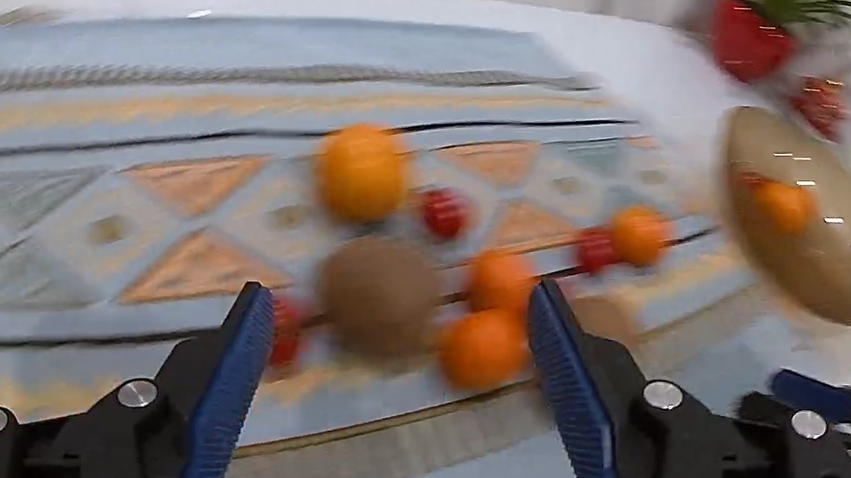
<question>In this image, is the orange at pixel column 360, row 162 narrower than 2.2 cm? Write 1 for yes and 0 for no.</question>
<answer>0</answer>
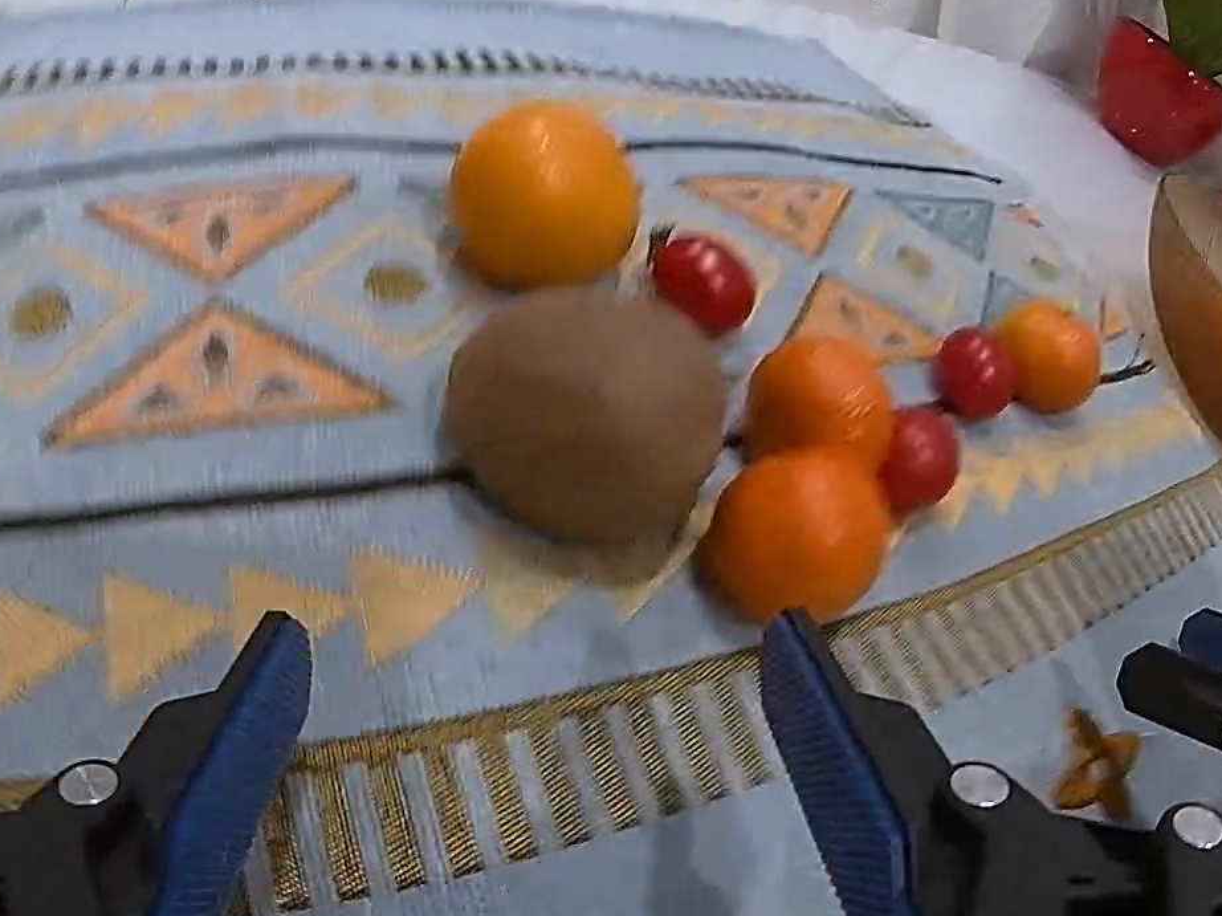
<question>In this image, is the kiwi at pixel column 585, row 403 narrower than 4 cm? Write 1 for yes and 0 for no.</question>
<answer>0</answer>
